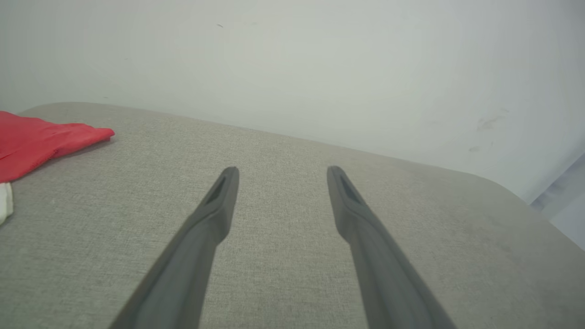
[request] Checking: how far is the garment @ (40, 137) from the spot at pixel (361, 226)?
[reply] 37.8 centimetres
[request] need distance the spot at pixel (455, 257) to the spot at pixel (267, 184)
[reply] 26.6 centimetres
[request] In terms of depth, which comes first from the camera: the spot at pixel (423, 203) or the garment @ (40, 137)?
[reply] The garment @ (40, 137)
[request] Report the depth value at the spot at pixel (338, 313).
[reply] 19.4 centimetres
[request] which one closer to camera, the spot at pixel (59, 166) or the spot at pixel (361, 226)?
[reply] The spot at pixel (361, 226)
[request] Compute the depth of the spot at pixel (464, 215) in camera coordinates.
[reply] 37.2 centimetres
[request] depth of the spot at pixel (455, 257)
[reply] 28.2 centimetres
